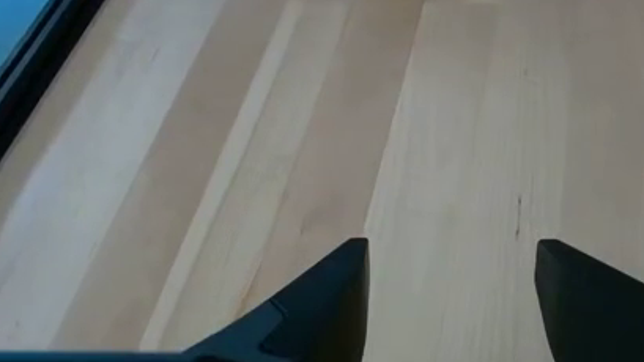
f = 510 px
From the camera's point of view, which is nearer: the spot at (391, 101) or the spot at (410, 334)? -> The spot at (410, 334)
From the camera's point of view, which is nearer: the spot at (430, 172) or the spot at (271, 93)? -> The spot at (430, 172)
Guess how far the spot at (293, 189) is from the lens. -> 27.6 centimetres
